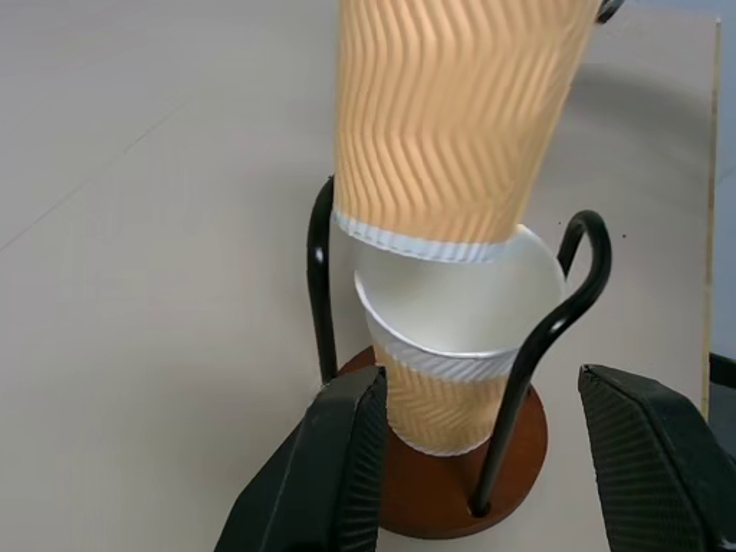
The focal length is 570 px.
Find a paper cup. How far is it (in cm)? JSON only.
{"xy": [456, 81], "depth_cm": 11.9}
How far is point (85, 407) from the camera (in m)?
0.261
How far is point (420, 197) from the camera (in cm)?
13.7
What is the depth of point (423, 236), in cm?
14.3
